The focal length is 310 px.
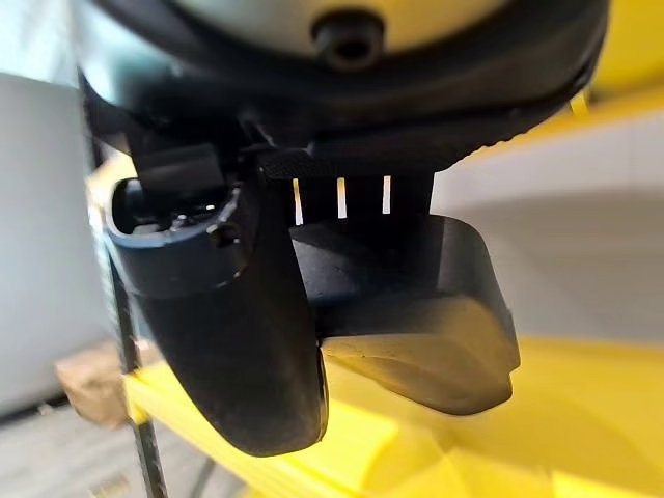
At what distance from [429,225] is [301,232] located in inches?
1.78

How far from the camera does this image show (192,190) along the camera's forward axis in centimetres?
5.8

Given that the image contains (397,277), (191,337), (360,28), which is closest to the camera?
(360,28)

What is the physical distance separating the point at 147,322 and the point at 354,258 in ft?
0.19

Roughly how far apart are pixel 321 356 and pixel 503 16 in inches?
3.12

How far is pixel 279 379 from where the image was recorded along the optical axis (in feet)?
0.24

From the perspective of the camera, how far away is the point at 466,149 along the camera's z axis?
61 mm

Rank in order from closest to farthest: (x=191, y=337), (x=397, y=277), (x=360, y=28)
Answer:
(x=360, y=28)
(x=191, y=337)
(x=397, y=277)

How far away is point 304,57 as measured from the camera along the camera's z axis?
46 millimetres

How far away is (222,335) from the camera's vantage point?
0.07 m

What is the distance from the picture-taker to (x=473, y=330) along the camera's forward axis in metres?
0.09

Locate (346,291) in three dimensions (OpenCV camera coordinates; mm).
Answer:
(5, 10, 89)

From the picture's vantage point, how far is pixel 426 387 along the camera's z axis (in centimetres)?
12.3

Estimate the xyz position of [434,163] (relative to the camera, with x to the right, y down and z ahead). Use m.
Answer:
(0.024, -0.021, 0.072)

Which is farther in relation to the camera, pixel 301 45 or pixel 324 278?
pixel 324 278

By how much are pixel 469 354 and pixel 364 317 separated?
3.9 centimetres

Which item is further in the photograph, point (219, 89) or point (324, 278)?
point (324, 278)

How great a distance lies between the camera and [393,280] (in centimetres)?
8.9

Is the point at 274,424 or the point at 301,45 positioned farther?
the point at 274,424

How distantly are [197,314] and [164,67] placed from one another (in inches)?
1.66

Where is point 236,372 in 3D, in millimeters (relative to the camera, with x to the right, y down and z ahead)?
(-21, 26, 70)

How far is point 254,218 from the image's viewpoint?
0.06m

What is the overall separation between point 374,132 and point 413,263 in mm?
48
